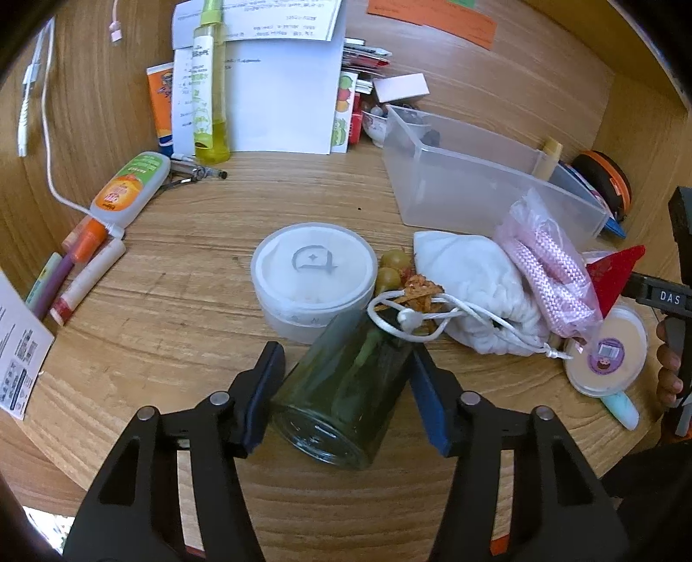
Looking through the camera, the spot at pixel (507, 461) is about 9.7 cm away.
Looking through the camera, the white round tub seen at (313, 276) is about 13.2 cm away.
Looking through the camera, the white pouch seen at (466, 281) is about 12.7 cm away.
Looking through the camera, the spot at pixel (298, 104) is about 26.0 cm away.
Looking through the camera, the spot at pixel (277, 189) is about 23.7 cm away.
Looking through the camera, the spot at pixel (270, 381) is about 9.0 cm away.
